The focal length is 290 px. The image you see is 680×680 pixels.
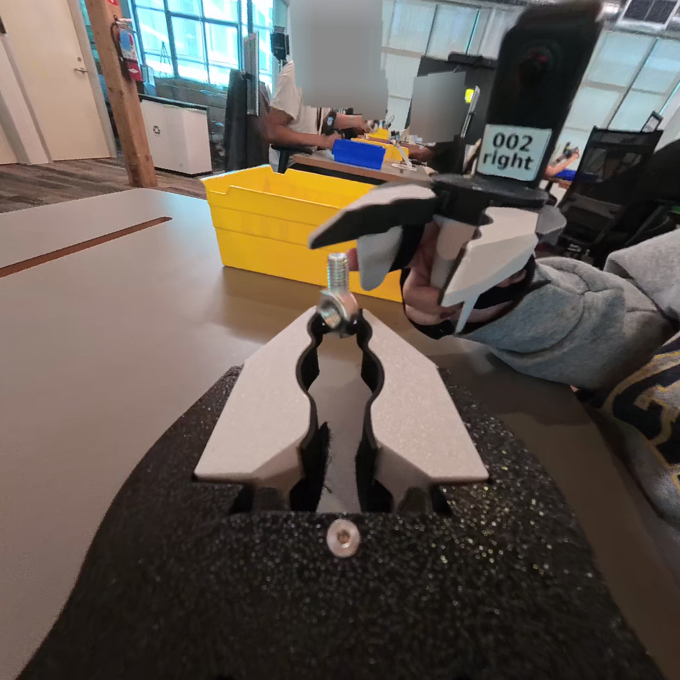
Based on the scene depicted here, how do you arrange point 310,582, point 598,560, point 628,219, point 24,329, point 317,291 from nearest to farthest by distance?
point 310,582 → point 598,560 → point 24,329 → point 317,291 → point 628,219

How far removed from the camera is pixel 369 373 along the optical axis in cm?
10.6

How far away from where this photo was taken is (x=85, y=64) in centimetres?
340.4

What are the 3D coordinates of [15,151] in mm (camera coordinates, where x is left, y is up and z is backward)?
(3404, 1976, -2995)

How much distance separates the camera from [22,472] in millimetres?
152

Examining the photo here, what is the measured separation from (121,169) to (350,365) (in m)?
4.76

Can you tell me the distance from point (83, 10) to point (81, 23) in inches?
10.89

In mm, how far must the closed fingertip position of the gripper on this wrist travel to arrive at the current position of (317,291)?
222

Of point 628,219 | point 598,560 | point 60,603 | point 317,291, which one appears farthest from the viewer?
point 628,219

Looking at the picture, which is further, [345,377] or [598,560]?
[345,377]

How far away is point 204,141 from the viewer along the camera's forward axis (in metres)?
3.86

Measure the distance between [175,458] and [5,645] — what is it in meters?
0.13

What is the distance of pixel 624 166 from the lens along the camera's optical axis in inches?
73.71

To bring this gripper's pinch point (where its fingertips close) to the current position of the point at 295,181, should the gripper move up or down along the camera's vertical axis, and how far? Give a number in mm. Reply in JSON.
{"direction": "up", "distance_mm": 254}

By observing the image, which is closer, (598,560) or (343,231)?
(343,231)

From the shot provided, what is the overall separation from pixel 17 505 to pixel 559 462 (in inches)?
12.92

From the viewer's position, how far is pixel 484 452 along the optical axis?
6.8cm

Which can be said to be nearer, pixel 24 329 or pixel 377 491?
pixel 377 491

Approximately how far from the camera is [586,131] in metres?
4.83

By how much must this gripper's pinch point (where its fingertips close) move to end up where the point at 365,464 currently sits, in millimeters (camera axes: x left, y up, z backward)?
(-16, -96, -32)

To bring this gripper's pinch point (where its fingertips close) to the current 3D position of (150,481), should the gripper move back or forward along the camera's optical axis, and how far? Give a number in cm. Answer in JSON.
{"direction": "back", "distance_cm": 9.0}

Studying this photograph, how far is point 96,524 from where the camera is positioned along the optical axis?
14.0 centimetres

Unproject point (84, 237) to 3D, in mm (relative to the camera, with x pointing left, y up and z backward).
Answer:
(351, 141, -392)

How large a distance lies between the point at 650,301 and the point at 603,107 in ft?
24.41

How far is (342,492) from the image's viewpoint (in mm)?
169

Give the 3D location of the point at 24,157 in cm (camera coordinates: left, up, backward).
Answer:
(334.0, 193.3, -302.1)

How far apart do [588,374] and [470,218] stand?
0.20 m
